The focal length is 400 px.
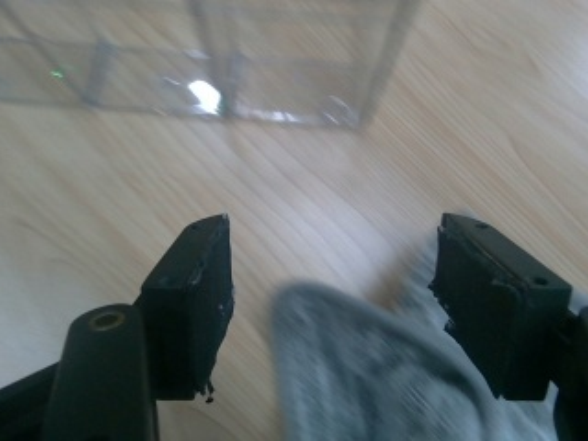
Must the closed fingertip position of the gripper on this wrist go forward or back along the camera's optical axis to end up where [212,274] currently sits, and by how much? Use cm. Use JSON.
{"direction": "back", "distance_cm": 3.1}

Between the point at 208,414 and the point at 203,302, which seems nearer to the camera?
the point at 203,302

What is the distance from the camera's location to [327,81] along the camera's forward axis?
23.9cm

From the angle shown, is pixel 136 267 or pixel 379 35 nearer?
pixel 136 267

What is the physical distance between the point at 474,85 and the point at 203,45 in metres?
0.168

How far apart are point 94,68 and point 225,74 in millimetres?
78

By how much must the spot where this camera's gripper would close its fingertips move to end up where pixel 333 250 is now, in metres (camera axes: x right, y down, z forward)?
(0.010, 0.010, 0.098)

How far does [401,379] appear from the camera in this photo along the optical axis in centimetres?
18.7

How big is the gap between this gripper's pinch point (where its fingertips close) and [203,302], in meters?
0.047

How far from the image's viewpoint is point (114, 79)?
238mm

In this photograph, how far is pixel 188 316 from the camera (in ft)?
0.224

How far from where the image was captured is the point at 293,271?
0.677 ft

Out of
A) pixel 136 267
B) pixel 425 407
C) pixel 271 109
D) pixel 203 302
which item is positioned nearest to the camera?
pixel 203 302

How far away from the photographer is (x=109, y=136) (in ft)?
0.745

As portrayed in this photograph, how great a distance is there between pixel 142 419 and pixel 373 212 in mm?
181

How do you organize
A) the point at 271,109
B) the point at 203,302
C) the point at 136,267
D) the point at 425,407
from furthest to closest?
the point at 271,109
the point at 136,267
the point at 425,407
the point at 203,302

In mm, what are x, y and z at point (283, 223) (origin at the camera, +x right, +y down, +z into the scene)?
(-5, 1, 214)

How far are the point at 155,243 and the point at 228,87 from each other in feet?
0.332

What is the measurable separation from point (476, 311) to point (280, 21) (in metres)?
0.228

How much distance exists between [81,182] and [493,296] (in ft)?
0.700

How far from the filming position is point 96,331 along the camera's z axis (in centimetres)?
6.3

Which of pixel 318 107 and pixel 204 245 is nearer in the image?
pixel 204 245

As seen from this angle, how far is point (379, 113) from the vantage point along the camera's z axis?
0.234 metres

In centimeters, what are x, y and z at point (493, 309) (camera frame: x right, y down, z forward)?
(3.8, 1.7, 7.5)

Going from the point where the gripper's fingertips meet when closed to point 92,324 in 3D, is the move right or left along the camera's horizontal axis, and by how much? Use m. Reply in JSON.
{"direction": "left", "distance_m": 0.043}

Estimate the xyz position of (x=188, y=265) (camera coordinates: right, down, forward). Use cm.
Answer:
(-2.0, 0.8, 7.5)

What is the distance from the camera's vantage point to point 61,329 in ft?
0.645
